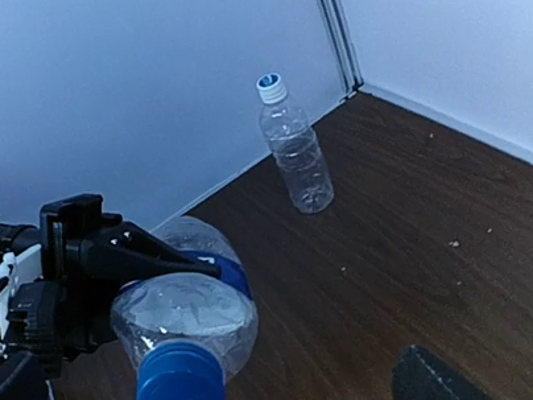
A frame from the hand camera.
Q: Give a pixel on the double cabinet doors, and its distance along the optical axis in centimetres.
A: This photo doesn't show any double cabinet doors.
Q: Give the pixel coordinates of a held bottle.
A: column 189, row 321
